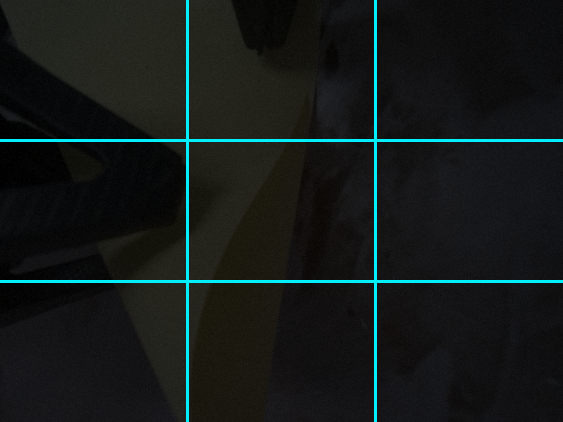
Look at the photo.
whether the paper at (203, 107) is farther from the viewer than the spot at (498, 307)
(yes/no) yes
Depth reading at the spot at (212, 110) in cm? about 9.9 cm
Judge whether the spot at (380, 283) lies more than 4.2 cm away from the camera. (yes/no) yes
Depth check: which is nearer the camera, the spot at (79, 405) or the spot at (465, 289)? the spot at (465, 289)
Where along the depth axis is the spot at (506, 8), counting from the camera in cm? about 6.6 cm
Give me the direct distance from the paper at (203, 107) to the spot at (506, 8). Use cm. about 8.6 cm
